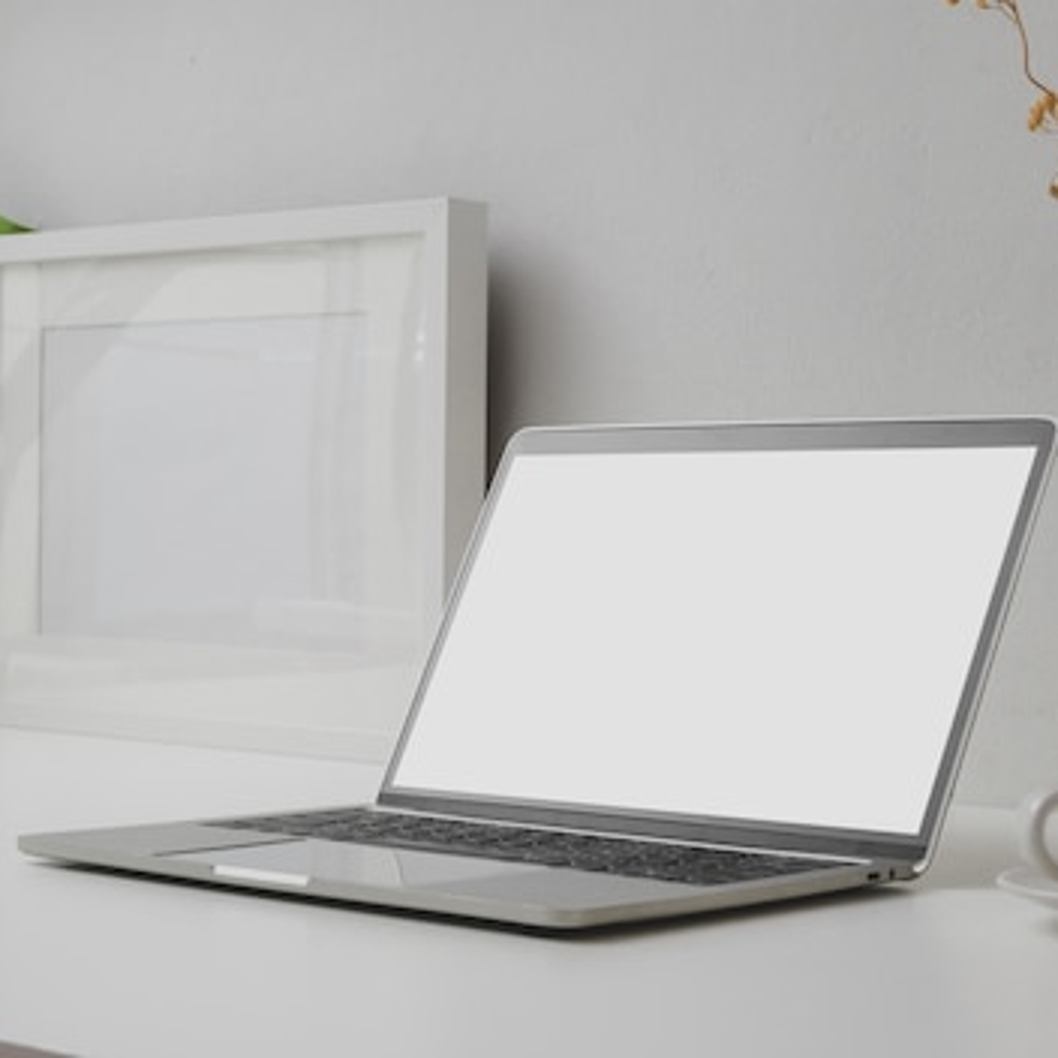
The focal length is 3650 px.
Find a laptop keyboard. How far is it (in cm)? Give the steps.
Pixel: (533, 846)
Opposite edges: (220, 822), (822, 864)
Size in pixels = √((822 - 220)² + (864 - 822)²) = 603 px
Real size ≈ 25.1 cm
Depth = focal length · real size / size in pixels = 3650 · 25.1 / 603 = 151.9 cm
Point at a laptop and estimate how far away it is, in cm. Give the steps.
Pixel: (668, 680)
Opposite edges: (28, 852), (1038, 491)
Size in pixels = √((1038 - 28)² + (852 - 491)²) = 1073 px
Real size ≈ 46.6 cm
Depth = focal length · real size / size in pixels = 3650 · 46.6 / 1073 = 158.5 cm
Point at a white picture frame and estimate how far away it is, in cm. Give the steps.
Pixel: (223, 470)
Opposite edges: (49, 728), (434, 199)
Size in pixels = √((434 - 49)² + (728 - 199)²) = 654 px
Real size ≈ 36.3 cm
Depth = focal length · real size / size in pixels = 3650 · 36.3 / 654 = 202.6 cm
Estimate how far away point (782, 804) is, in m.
1.535
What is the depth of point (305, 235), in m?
1.972
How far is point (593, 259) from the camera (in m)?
1.917
